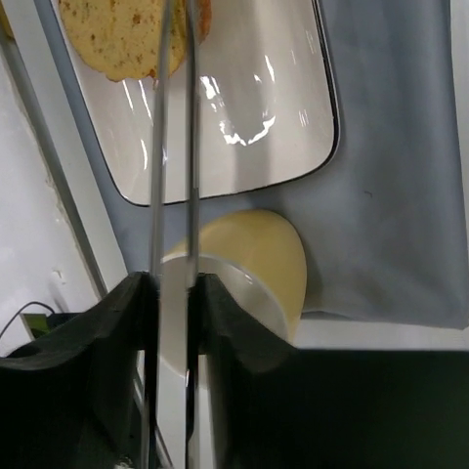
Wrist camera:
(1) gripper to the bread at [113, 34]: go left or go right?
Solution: Left!
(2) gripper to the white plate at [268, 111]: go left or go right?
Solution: Right!
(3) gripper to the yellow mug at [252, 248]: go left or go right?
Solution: Right!
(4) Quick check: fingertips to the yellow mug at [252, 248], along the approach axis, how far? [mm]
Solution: Something like 32 mm.
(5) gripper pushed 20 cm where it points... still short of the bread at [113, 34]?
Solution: no
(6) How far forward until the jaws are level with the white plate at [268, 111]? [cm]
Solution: 11.3 cm from the fingertips.
